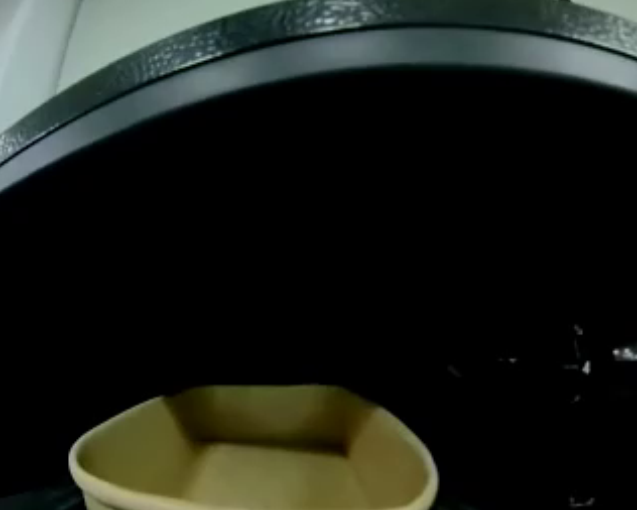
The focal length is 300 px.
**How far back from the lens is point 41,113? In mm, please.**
86 millimeters

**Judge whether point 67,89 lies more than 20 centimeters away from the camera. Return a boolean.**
False

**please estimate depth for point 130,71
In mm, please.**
83 millimeters

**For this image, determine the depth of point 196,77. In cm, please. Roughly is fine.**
8 centimeters

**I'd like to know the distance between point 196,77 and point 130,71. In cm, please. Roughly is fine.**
3 centimeters

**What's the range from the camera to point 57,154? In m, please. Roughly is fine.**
0.08 meters

